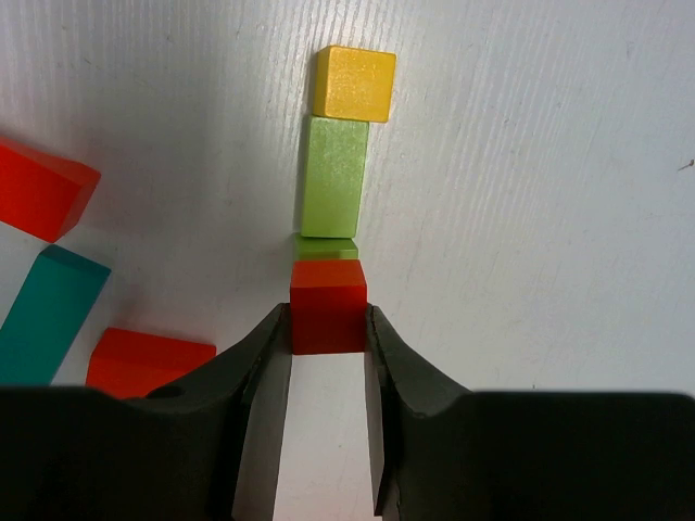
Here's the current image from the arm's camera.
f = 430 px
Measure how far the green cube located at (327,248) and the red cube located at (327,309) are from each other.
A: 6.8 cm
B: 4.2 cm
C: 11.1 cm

B

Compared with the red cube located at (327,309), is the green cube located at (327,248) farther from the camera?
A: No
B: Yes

B

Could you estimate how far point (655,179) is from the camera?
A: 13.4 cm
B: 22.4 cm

B

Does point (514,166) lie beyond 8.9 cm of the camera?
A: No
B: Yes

B

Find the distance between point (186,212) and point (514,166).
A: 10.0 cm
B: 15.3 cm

B

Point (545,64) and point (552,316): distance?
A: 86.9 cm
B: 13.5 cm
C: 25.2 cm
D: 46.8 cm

B

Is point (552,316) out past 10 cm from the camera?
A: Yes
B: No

A

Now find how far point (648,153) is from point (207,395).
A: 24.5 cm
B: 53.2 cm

A

